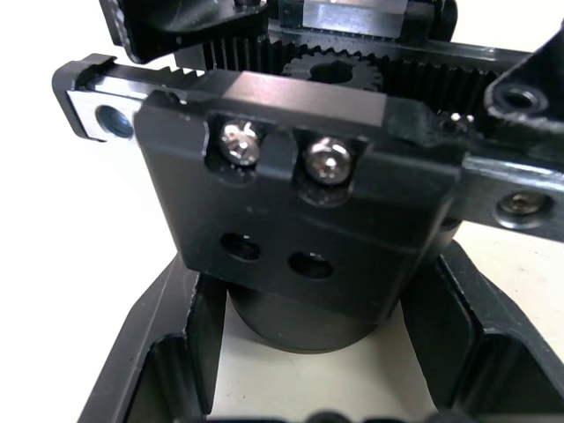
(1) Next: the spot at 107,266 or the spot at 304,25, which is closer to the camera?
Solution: the spot at 304,25
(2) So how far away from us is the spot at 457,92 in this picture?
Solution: around 61mm
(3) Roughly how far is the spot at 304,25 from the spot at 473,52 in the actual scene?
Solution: around 31mm
